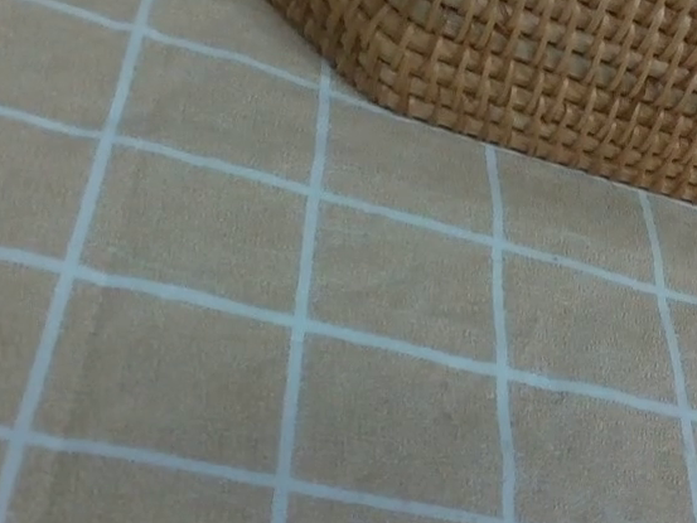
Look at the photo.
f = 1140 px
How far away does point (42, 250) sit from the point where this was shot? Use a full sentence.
Point (42, 250) lies at roughly 24.3 centimeters from the camera.
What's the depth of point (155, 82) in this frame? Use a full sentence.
From where the picture was taken, point (155, 82) is about 28.9 centimeters away.
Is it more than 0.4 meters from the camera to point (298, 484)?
nope
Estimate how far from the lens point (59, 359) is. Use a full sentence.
The range from the camera to point (59, 359) is 22.7 centimeters.
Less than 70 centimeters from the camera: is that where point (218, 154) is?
yep
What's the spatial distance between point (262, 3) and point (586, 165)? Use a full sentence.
The segment joining point (262, 3) and point (586, 165) has a length of 10.3 centimeters.
